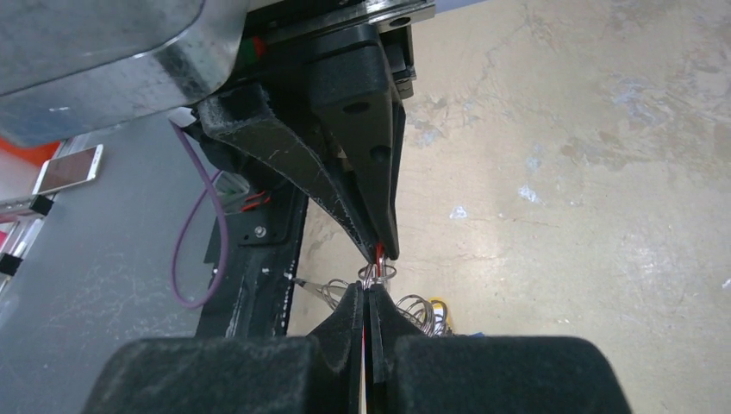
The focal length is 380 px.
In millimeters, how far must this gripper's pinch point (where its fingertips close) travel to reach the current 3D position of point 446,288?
221

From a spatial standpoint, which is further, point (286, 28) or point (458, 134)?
point (458, 134)

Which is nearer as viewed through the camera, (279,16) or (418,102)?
(279,16)

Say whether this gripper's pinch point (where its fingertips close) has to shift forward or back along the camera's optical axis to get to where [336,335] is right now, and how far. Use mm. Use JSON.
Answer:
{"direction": "back", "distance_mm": 61}

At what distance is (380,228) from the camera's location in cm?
17.3

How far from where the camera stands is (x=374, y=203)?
0.523 feet

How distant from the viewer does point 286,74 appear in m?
0.104

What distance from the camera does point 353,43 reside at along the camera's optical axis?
96 mm

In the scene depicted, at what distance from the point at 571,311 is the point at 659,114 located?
0.220 m

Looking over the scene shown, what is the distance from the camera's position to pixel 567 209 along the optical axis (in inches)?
13.73

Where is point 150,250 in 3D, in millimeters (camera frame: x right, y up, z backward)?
(-303, -53, -508)

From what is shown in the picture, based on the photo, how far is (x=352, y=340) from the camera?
83 mm

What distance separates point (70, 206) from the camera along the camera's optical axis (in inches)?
24.72

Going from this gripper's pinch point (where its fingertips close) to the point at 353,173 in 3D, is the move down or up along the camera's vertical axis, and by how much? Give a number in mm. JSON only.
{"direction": "up", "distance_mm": 42}

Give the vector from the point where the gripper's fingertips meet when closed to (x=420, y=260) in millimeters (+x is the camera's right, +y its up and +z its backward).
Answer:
(50, -23, -226)

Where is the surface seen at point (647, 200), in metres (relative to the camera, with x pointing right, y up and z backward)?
(0.244, 0.010, -0.328)

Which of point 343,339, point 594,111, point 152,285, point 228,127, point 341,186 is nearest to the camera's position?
point 343,339

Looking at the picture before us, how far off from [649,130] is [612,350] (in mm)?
216

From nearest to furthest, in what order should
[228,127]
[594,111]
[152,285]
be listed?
[228,127] → [594,111] → [152,285]

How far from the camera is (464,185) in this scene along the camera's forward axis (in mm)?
399

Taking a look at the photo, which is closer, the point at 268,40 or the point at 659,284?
the point at 268,40

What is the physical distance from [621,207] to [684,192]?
0.050 meters

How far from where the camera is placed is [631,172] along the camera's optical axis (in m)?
0.344

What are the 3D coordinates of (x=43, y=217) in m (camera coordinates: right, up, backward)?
(-0.567, -0.010, -0.637)

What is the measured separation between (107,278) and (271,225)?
0.263 metres

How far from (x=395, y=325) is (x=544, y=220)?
0.302m

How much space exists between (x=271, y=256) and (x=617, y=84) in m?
0.424
